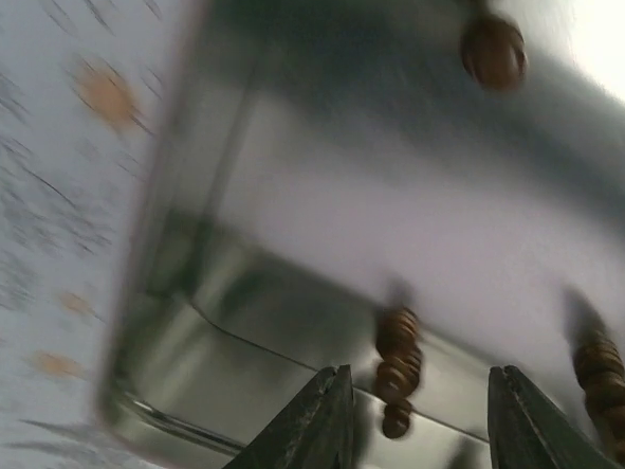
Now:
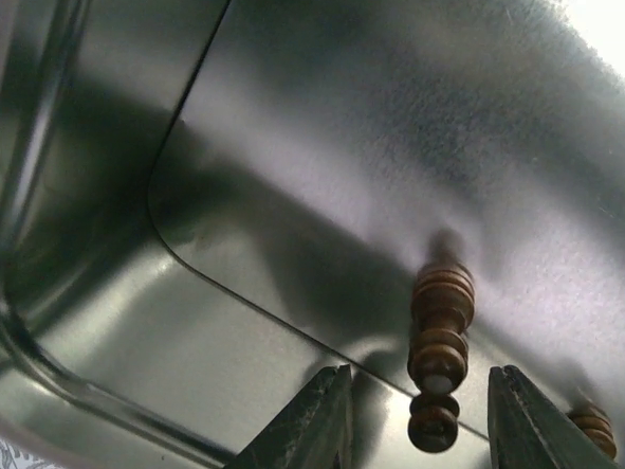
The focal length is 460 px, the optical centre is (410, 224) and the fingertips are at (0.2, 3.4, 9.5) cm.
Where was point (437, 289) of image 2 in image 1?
[391, 328]
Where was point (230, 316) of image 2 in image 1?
[258, 360]
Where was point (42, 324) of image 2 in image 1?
[145, 389]
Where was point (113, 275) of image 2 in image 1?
[182, 349]
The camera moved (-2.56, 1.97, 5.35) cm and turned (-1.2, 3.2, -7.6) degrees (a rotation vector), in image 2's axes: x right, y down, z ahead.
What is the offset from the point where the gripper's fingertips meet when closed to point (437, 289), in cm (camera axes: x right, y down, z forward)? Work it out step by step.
Same point in image 1: (391, 328)
Lens distortion: small
Without the rotation = (391, 328) rotated by (1.2, -3.2, 7.6) degrees = (352, 313)
Parallax in x = 352 - 437 = -85 px
Pixels from centre = 352 - 410 = -58 px
Depth = (focal length * move right - pixels from centre * move ahead) / parallax = (460 * (-2.56) - (-58) * 5.35) / (-85) = (-1177.6 - (-310.3)) / (-85) = -867.3 / (-85) = 10.2 cm
Right of the camera = (x - centre x) * depth / focal length = (437 - 410) * 10.2 / 460 = 0.6 cm
Down from the camera = (y - centre y) * depth / focal length = (289 - 224) * 10.2 / 460 = 1.4 cm
From the fingertips = (right, down, depth) - fingertips = (0.6, 1.4, 10.2) - (0.2, 3.4, 9.5) = (0.4, -2.0, 0.7) cm
Between the fingers? maybe
